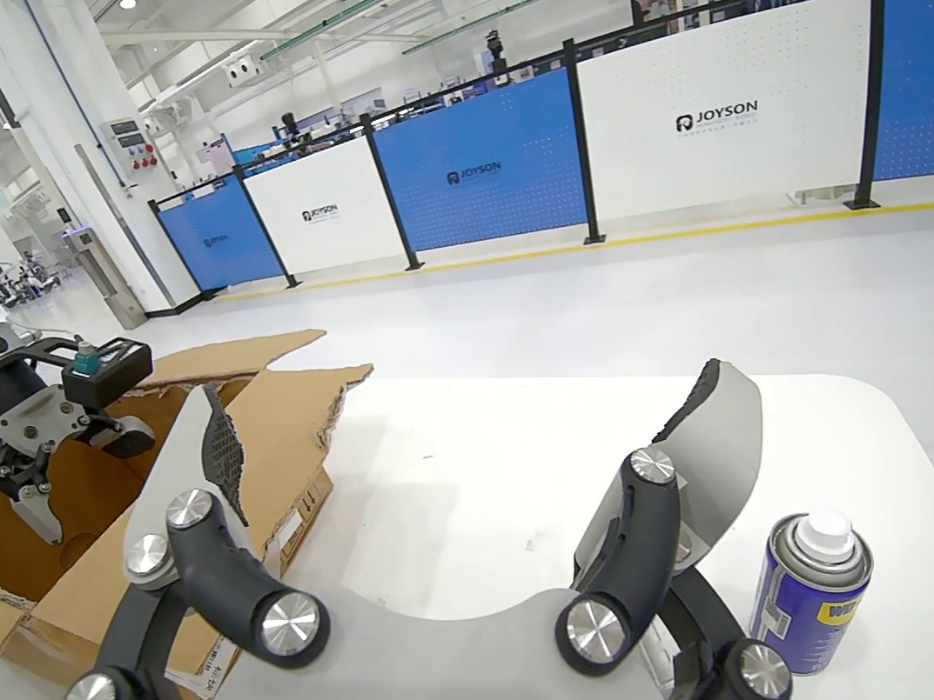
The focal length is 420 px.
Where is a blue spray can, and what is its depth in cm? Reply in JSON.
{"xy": [807, 593], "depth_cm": 18.4}
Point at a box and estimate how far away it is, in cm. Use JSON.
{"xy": [274, 421], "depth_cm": 31.2}
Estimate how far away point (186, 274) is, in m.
4.214
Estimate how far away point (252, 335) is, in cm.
304.8
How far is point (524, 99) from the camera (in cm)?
247.3
